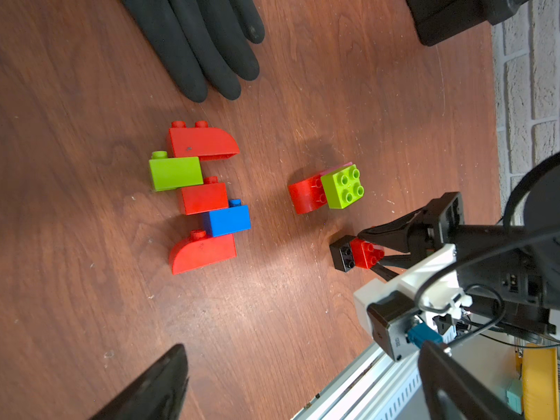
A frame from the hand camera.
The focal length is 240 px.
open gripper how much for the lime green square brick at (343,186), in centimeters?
Just about 3.6 centimeters.
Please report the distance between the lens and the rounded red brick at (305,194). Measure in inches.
Approximately 9.8 inches.
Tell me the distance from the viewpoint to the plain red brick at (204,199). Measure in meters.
The plain red brick at (204,199) sits about 0.178 meters away.
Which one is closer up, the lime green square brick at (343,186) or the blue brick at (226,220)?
The blue brick is closer.
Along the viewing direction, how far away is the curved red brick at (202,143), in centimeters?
Around 17.5 centimeters.
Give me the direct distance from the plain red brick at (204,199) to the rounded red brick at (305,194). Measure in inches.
roughly 4.1 inches
